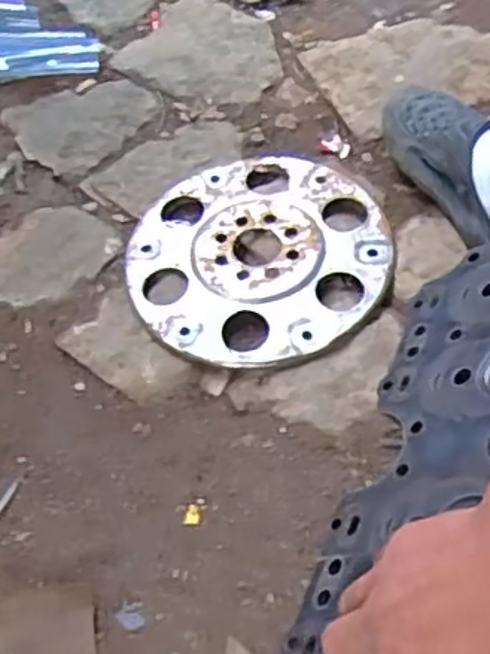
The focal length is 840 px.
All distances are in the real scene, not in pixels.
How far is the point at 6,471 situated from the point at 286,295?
0.30 meters

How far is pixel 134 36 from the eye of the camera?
109.1 cm

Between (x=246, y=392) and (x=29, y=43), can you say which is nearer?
(x=246, y=392)

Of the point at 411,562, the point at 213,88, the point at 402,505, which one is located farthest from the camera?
the point at 213,88

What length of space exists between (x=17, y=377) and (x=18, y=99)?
0.39 m

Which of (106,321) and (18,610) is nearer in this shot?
(18,610)

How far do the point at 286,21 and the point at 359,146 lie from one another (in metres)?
0.26

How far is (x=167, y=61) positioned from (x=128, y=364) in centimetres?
42.5

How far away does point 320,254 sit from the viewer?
2.725 feet

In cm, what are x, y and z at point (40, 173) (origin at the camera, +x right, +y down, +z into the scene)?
(-23.1, -17.4, 94.3)

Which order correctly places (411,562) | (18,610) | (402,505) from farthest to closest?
(18,610)
(402,505)
(411,562)

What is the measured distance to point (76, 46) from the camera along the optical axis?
41.88 inches

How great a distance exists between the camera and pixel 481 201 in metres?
0.79

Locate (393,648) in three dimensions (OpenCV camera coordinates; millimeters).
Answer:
(72, 155, 419)

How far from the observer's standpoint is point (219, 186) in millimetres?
905

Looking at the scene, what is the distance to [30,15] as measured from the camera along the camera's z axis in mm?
1080

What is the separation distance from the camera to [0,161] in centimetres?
95.7

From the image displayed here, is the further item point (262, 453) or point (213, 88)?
point (213, 88)

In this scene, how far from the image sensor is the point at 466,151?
0.80 meters

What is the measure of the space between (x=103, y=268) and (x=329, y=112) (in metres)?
0.34

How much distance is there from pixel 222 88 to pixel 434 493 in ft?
1.98

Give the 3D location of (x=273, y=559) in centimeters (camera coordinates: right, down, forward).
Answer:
(2.3, 18.7, 69.6)

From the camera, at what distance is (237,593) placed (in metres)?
0.68
